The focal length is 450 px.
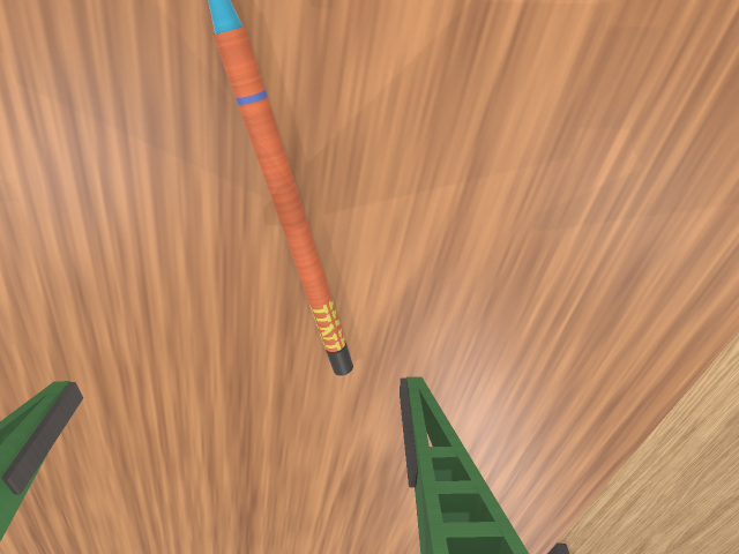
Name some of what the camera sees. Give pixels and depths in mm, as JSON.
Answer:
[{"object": "pen", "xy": [277, 176], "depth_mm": 116}]

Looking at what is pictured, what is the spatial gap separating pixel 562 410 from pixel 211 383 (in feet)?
0.449

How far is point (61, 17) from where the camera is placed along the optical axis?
0.102m

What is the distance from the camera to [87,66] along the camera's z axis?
10.8cm

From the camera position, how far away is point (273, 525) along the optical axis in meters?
0.230

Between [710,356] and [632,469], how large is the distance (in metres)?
1.666

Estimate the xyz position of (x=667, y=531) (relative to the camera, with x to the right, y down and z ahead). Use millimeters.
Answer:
(1154, 985, 1738)

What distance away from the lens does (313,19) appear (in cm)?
10.2

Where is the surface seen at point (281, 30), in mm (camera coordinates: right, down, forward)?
(-20, -57, 103)

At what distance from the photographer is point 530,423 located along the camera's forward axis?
18.2cm

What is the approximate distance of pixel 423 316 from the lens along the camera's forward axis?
15.1 centimetres

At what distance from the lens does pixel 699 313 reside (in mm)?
149

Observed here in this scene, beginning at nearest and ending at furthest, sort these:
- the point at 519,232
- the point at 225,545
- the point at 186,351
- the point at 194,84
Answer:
the point at 194,84 < the point at 519,232 < the point at 186,351 < the point at 225,545

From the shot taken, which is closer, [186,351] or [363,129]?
[363,129]

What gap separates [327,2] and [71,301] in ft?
0.404

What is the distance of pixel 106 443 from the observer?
0.192 meters

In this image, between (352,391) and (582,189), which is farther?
(352,391)

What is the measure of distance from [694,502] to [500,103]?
207.6 centimetres
